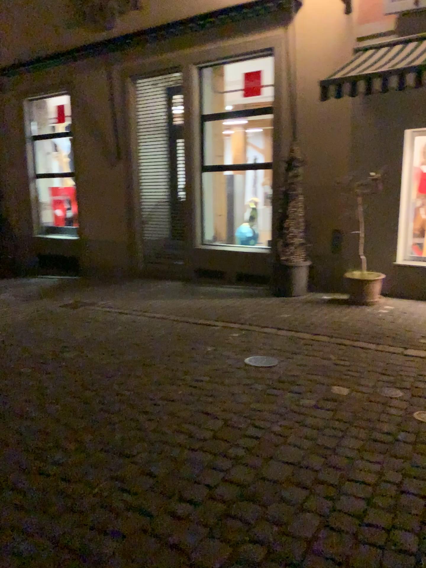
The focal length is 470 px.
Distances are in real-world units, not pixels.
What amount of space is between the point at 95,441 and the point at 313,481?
1.24 metres

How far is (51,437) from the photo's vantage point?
9.10 feet

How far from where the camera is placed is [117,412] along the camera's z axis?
3111 millimetres

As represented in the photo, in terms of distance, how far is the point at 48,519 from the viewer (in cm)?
204

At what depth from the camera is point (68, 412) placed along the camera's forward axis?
3.11 meters

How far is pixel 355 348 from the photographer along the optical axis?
14.7 ft

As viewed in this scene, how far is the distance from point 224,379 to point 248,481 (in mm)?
1420

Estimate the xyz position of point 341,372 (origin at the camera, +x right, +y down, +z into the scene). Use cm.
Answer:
(107, 79, 388)

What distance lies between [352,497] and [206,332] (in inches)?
112

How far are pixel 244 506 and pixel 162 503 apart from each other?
1.23ft

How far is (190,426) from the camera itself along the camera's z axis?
9.56 ft

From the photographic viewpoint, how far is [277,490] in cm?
225

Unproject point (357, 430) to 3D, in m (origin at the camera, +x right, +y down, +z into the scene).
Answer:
(0.89, 0.94, 2.89)

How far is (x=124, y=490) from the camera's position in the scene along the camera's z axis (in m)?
2.24

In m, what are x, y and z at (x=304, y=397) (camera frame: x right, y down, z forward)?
(0.66, 0.86, 3.37)

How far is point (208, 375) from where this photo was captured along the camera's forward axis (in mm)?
3818
